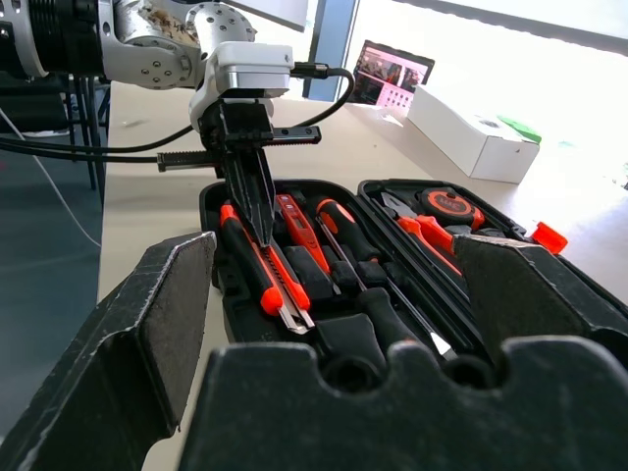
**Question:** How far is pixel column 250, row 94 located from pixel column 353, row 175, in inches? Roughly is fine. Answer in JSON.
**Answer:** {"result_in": 9}

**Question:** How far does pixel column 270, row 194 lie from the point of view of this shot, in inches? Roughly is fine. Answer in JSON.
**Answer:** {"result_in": 11}

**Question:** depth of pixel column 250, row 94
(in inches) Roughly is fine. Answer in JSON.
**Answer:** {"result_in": 10}

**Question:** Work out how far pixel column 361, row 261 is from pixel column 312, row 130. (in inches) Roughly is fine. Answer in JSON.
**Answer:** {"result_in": 4}

